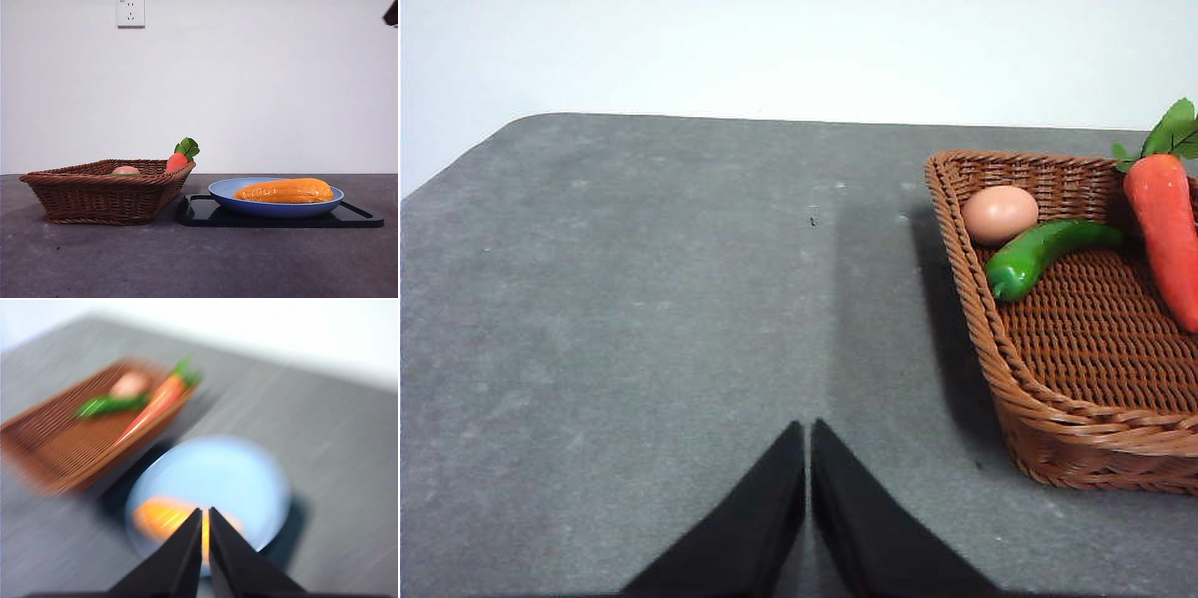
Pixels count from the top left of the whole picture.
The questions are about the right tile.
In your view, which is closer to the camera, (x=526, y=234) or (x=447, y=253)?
(x=447, y=253)

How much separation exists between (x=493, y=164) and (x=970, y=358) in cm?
49.1

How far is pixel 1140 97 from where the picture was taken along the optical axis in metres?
0.713

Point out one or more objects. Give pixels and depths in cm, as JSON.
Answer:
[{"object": "red-orange carrot", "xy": [1166, 229], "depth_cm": 36.8}, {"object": "green pepper", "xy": [1043, 253], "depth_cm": 36.5}, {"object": "basket", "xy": [1048, 412], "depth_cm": 20.8}]

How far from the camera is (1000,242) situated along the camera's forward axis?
0.415 metres

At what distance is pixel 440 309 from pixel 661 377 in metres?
0.160

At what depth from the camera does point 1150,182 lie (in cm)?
39.1

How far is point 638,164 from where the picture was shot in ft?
1.874

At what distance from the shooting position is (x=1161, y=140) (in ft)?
1.345

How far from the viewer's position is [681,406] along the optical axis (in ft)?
0.963

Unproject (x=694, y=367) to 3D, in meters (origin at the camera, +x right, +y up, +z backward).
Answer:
(-0.064, -0.038, -0.319)

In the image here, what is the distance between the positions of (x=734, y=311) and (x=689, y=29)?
0.437 metres

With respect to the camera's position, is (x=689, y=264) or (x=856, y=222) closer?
(x=689, y=264)

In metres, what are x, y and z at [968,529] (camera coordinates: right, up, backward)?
(0.067, -0.097, -0.239)

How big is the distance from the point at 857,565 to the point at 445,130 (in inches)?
31.62

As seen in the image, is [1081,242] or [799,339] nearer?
[799,339]

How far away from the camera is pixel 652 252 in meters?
0.425

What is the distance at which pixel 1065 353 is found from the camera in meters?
0.320
